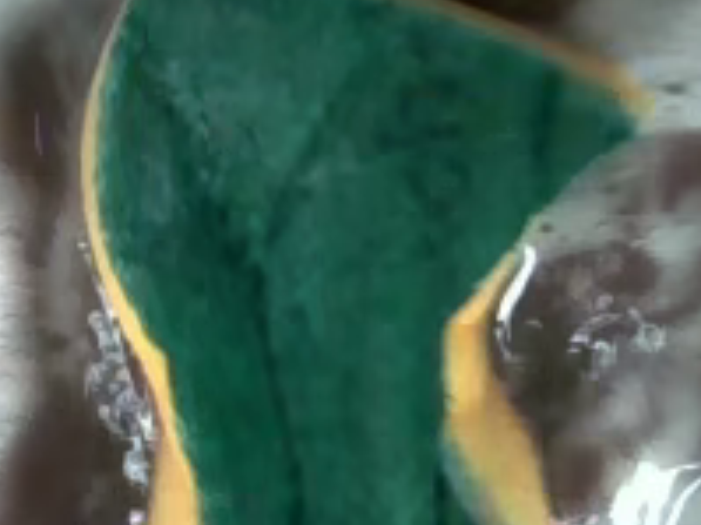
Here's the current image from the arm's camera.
how far away is the spot at 357,290 from the camera in this shot
139 mm
distance camera the spot at 385,1
133 mm
Tell me whether the spot at 642,128 is closer to the camera than the spot at 424,223. Reply YES or NO.
NO
Could you tell me how far apart the spot at 642,128 and the spot at 357,290 really are?
60 mm
